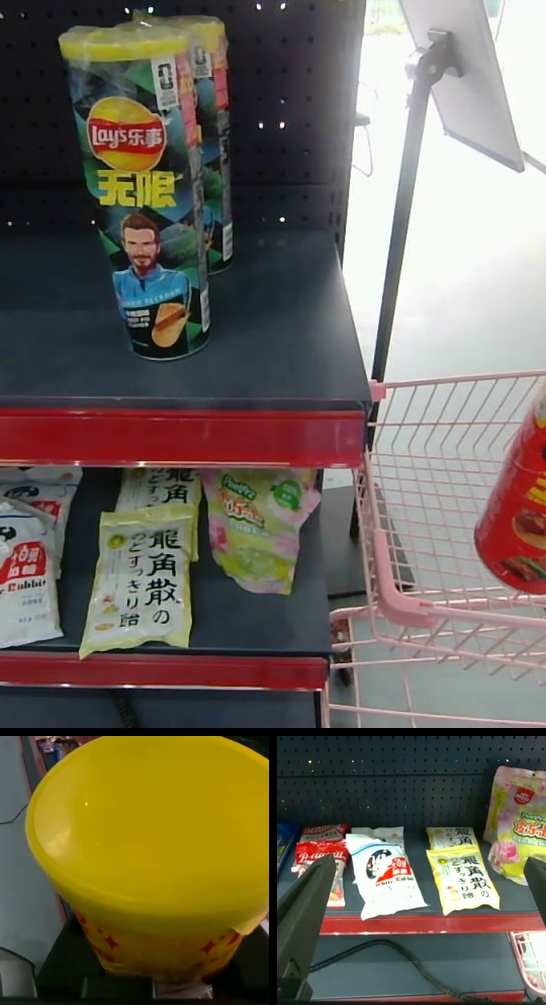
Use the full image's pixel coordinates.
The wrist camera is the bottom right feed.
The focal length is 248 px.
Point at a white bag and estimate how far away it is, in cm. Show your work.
Pixel: (387, 874)
Opposite edges: (355, 877), (410, 865)
Span in pixels = √((410 - 355)² + (877 - 865)²) = 56 px
True span ≈ 11.4 cm
Distance from the camera = focal length · true span / span in pixels = 248 · 11.4 / 56 = 50.5 cm
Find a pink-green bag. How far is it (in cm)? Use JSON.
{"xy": [526, 818], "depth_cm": 48.1}
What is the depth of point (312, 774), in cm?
54.2
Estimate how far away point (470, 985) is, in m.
0.74
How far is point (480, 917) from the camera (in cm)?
48.4
